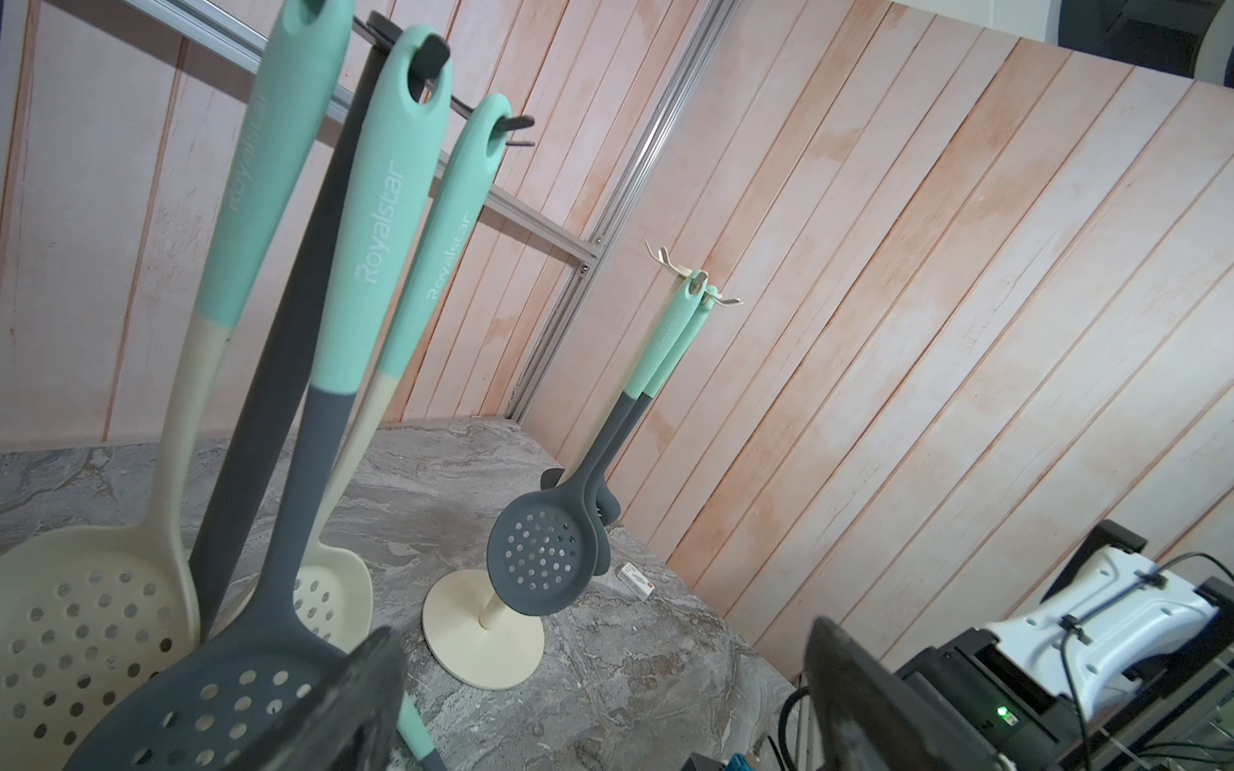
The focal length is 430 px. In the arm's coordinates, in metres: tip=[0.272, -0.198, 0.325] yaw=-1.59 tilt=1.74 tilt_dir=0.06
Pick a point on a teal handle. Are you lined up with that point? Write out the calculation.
Teal handle: pixel (302, 60)
Where the gripper would land if lowered vertically: below the image
Gap right in the image ≈ -0.135 m
Gap up in the image ≈ 0.066 m
Image right, in the arm's axes = (cos(yaw), sin(yaw)) = (cos(-1.59), sin(-1.59)) = (-0.019, -1.000)
Image up, in the arm's axes = (-sin(yaw), cos(yaw)) = (1.000, -0.019)
Move = gap right × image right + gap up × image up = -0.135 × (-0.019, -1.000) + 0.066 × (1.000, -0.019) = (0.069, 0.134) m
Target = tip + move = (0.272, -0.198) + (0.069, 0.134) = (0.341, -0.064) m
Distance to move = √(0.069² + 0.134²) = 0.151 m
Lined up (within 0.02 m)? 0.151 ≥ 0.02, so no
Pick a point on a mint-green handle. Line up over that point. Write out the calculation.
Mint-green handle: pixel (405, 126)
Where the gripper would land if lowered vertically: below the image
Gap right in the image ≈ -0.104 m
Gap up in the image ≈ 0.067 m
Image right, in the arm's axes = (cos(yaw), sin(yaw)) = (cos(-1.59), sin(-1.59)) = (-0.019, -1.000)
Image up, in the arm's axes = (-sin(yaw), cos(yaw)) = (1.000, -0.019)
Move = gap right × image right + gap up × image up = -0.104 × (-0.019, -1.000) + 0.067 × (1.000, -0.019) = (0.069, 0.103) m
Target = tip + move = (0.272, -0.198) + (0.069, 0.103) = (0.341, -0.095) m
Distance to move = √(0.069² + 0.103²) = 0.124 m
Lined up before moving (within 0.02 m)? 0.124 ≥ 0.02, so no
